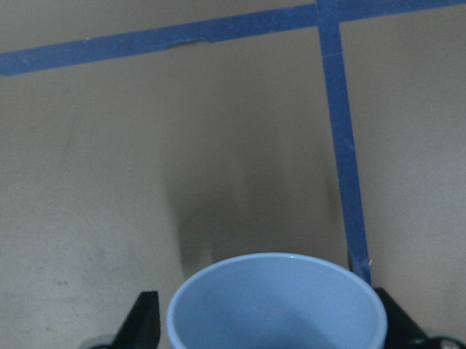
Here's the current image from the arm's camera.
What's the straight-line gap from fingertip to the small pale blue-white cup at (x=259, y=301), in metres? 0.005 m.
